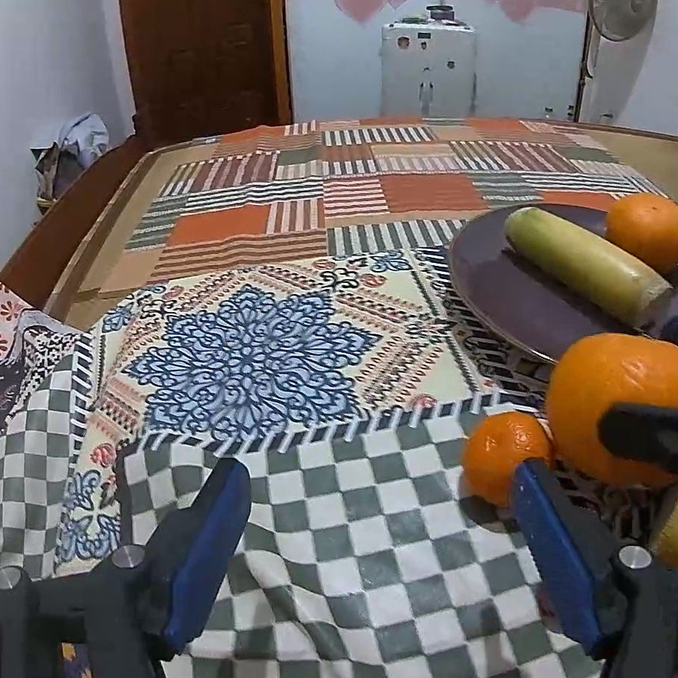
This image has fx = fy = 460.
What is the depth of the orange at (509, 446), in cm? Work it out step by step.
Real span ~ 3.7 cm
Edges: (470, 488), (536, 419)
Apparent span = sqrt((536 - 470)**2 + (488 - 419)**2) = 95 px
Distance = focal length * real span / apparent span = 460 * 3.7 / 95 = 17.9 cm
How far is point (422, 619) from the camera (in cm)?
14.2
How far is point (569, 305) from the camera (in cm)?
26.0
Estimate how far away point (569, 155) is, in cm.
103.5
